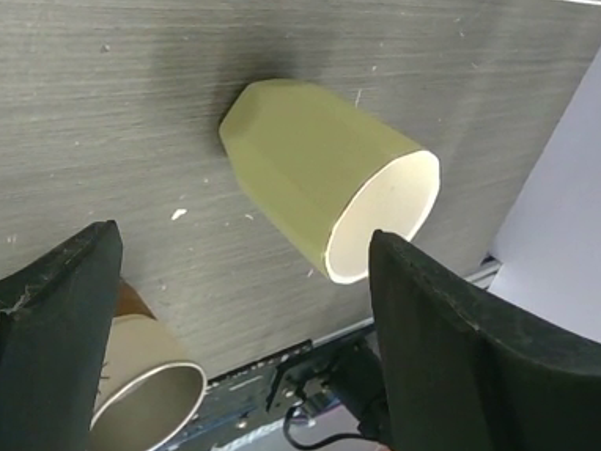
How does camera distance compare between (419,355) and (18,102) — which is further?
(18,102)

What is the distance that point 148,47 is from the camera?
29.9 cm

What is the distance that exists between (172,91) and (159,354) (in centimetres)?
14.2

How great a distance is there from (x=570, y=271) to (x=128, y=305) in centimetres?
63.9

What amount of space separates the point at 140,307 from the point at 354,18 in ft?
0.736

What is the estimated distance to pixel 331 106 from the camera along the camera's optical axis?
0.330 meters

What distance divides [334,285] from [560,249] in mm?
382

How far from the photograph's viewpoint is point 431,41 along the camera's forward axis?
45.9cm

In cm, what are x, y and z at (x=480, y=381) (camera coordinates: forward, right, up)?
(8.3, 2.3, -2.0)

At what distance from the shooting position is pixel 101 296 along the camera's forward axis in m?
0.129

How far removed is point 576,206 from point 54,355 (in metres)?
0.794

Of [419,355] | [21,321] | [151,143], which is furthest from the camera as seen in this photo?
[151,143]

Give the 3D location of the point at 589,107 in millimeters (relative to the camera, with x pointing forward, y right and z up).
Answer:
(751, 345, 143)

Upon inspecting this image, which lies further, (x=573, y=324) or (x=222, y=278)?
(x=573, y=324)

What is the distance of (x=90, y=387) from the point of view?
0.405 ft

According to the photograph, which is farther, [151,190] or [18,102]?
[151,190]

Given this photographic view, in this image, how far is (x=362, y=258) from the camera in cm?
34.4

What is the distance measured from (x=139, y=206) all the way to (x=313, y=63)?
142mm

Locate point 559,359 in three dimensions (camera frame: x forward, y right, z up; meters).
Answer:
(0.076, 0.030, -0.016)

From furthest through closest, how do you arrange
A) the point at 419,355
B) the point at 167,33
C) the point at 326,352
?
the point at 326,352 → the point at 167,33 → the point at 419,355

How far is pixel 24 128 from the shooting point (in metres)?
0.280

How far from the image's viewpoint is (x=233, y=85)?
353 millimetres

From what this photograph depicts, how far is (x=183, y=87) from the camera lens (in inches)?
12.94
